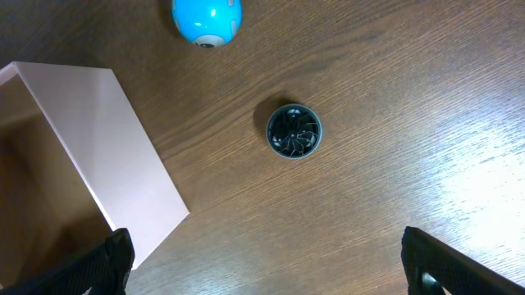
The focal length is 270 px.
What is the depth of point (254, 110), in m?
0.275
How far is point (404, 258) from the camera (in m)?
0.092
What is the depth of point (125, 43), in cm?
28.4
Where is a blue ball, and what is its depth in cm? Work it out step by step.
Location: (207, 19)
Edges: (175, 23), (239, 23)
Span in pixels = 239 − 175 = 64 px
Real span ≈ 5.3 cm
Distance = focal length × real span / span in pixels = 270 × 5.3 / 64 = 22.4 cm
